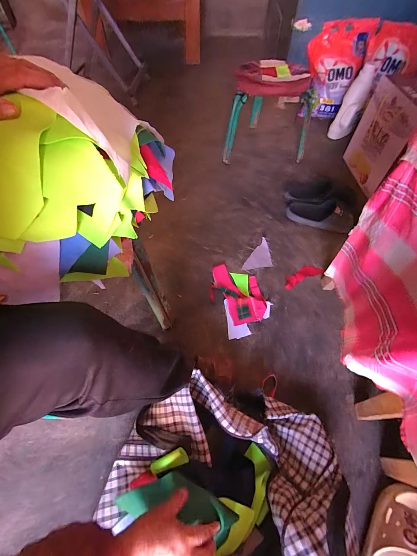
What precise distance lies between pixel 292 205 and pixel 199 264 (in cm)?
43.8

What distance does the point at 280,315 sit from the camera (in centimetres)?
72.3

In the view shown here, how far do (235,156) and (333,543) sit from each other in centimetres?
119.3

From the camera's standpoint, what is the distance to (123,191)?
0.31m

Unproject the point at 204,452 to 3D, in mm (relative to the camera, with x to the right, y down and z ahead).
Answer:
(-7, 325, 464)

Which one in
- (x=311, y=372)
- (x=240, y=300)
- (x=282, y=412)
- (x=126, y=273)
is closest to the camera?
(x=126, y=273)

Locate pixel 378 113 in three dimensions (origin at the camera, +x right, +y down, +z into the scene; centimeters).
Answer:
(62.7, -60.6, 92.1)

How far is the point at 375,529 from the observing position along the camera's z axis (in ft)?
1.53

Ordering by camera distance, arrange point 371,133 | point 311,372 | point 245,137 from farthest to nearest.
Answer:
point 245,137, point 371,133, point 311,372

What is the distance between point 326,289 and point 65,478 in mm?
807

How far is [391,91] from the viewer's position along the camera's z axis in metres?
0.84

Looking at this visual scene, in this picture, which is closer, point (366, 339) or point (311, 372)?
point (366, 339)

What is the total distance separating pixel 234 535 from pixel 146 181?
1.962ft

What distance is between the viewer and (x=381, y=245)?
49.4cm

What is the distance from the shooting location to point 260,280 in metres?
0.80

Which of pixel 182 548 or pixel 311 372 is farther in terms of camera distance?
pixel 311 372

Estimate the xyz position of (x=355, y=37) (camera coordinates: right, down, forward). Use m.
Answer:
(0.672, -1.098, 1.141)

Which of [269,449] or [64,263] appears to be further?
[269,449]

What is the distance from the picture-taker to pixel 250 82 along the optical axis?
3.123ft

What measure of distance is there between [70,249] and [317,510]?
1.853 feet

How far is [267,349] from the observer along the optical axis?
664 mm

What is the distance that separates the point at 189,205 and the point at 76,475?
853 millimetres

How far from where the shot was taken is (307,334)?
2.227 ft
